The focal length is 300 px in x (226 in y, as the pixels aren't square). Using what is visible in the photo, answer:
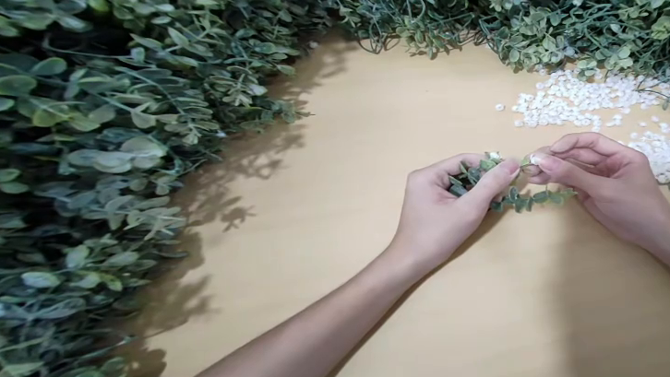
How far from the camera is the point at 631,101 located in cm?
21.4

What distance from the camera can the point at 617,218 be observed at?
0.523 ft

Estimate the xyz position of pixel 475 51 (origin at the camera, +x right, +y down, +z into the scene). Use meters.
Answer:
(0.140, -0.217, 0.324)

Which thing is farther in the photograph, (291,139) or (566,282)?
(291,139)

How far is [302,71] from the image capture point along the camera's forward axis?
0.404 meters

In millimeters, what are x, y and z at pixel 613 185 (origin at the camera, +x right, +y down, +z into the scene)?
(172, 3, 150)

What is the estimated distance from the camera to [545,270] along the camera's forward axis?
208mm

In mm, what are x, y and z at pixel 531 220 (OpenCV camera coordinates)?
(151, 42, 228)

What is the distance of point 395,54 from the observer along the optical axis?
0.365 meters

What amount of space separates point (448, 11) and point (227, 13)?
0.679 feet

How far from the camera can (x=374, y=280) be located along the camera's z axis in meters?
0.227

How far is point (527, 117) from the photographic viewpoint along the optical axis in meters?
0.260

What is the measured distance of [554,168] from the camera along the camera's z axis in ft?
0.611

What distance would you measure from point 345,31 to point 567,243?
41.2cm

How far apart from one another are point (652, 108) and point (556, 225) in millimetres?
211

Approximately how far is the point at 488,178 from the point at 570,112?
163mm

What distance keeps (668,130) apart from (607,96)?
0.083 meters

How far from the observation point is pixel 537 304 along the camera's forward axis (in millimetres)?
204

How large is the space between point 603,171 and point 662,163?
8.2cm
